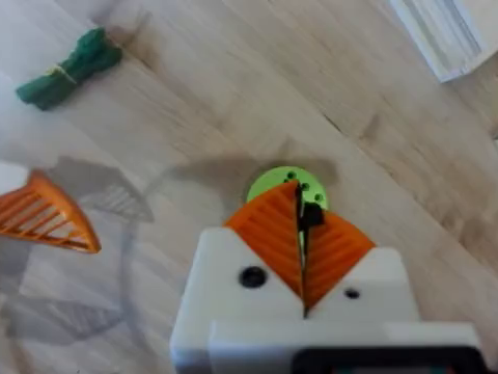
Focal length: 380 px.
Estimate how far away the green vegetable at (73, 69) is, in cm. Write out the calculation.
Real size ≈ 9.1 cm
Opposite edges: (32, 104), (110, 40)
Size in the image = √((110 - 32)² + (104 - 40)²) = 101 px
Distance from the camera = focal length × real size / size in the image = 380 × 9.1 / 101 = 34.2 cm
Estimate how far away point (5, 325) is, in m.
0.363
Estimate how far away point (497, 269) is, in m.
0.488
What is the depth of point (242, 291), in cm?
13.3
